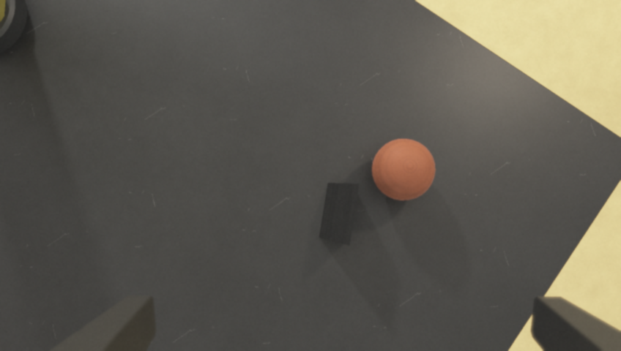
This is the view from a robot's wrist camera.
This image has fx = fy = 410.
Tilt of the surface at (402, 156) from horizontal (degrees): 21
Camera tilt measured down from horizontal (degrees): 84
